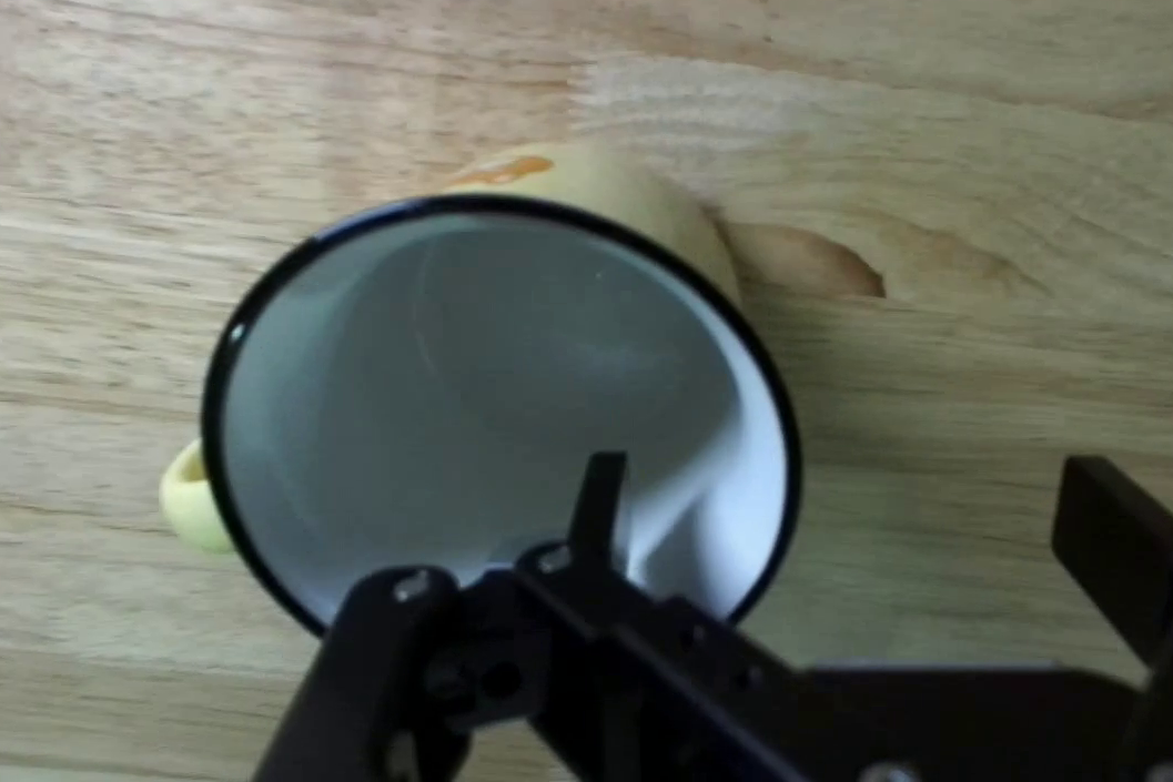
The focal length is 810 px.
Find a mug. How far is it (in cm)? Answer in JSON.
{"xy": [496, 331], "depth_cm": 20.6}
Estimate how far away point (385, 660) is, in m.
0.093
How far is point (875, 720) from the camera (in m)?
0.081
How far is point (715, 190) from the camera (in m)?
0.199
